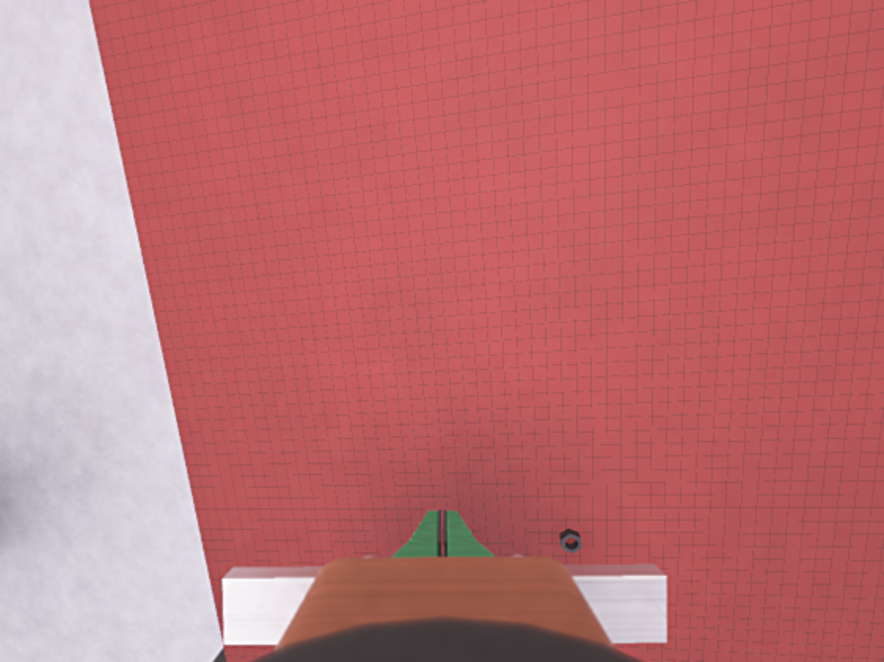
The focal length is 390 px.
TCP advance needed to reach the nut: 12 centimetres
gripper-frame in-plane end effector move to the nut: right: 9 centimetres / down: 7 centimetres
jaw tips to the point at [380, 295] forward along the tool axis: 12 centimetres
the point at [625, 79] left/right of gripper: right
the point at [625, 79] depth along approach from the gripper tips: 8 centimetres
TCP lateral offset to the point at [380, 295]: left: 4 centimetres
